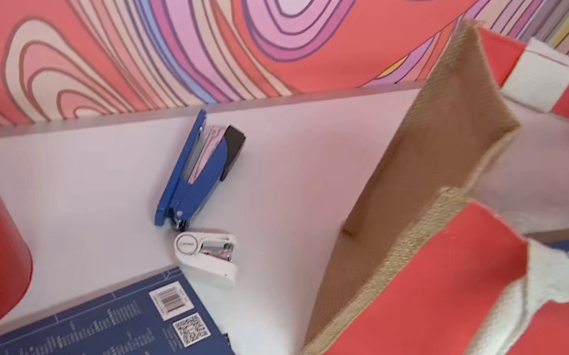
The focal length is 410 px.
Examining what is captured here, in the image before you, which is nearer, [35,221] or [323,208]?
[35,221]

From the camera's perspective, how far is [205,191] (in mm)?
441

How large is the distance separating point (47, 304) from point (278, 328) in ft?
0.707

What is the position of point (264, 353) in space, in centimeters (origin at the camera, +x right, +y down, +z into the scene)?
(-1.9, 15.5, 36.8)

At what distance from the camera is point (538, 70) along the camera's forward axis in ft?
1.050

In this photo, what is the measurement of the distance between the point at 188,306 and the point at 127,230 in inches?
4.36

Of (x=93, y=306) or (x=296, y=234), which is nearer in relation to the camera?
(x=93, y=306)

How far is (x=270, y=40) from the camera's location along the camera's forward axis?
1.867ft

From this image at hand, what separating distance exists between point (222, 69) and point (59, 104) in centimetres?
20.9

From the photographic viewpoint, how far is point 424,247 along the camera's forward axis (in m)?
0.224

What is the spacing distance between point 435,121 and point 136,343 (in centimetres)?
28.2

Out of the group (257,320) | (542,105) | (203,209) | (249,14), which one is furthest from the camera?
(249,14)

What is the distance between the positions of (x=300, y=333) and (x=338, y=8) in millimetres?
397

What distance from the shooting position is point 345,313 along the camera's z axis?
0.279m

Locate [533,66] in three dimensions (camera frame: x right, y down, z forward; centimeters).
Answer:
(17.1, -6.9, 31.9)

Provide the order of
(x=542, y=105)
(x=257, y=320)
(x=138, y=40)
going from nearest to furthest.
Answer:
1. (x=542, y=105)
2. (x=257, y=320)
3. (x=138, y=40)

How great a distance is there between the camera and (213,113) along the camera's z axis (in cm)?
57.1

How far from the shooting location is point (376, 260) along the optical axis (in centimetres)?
27.7

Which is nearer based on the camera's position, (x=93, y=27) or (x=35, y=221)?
(x=35, y=221)

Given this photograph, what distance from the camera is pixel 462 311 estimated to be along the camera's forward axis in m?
0.237

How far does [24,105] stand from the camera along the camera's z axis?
0.473 meters

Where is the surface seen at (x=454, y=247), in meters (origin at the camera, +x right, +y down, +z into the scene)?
(0.085, 0.035, 0.216)

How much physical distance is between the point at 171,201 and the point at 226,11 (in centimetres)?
23.2
